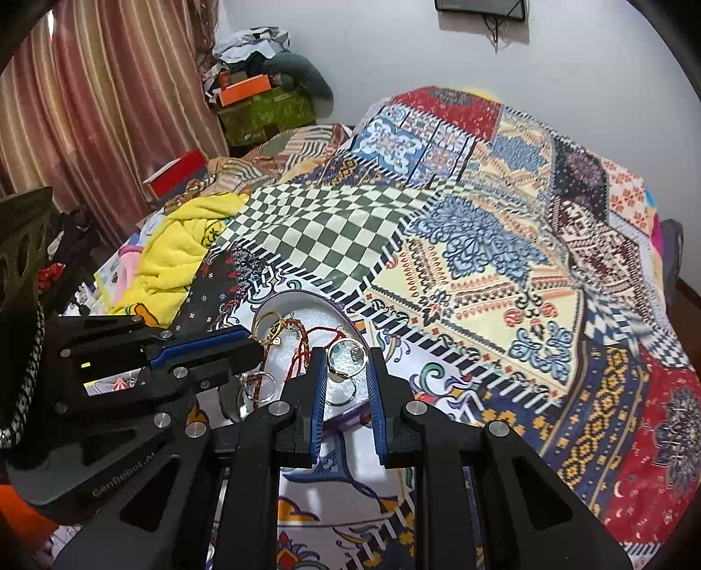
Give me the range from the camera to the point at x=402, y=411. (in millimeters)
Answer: Approx. 76 mm.
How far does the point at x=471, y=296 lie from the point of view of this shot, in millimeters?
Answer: Approx. 176 mm.
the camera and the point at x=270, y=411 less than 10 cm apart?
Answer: Yes.
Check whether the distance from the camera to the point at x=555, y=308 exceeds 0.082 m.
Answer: Yes.
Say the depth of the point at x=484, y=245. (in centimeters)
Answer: Approx. 19.6 cm.
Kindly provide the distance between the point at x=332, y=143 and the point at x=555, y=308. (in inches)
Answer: Approx. 34.8 in.
